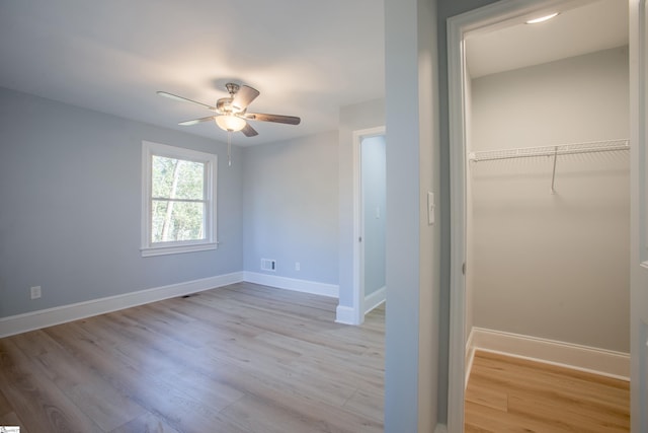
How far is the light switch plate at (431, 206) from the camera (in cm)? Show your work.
Endpoints: (431, 191), (431, 225)
Actual size ≈ 14.5 cm
Size in pixels = 225 - 191 = 34 px
Focal length ≈ 270 px
Distance from the camera = focal length × actual size / size in pixels = 270 × 14.5 / 34 = 115.1 cm
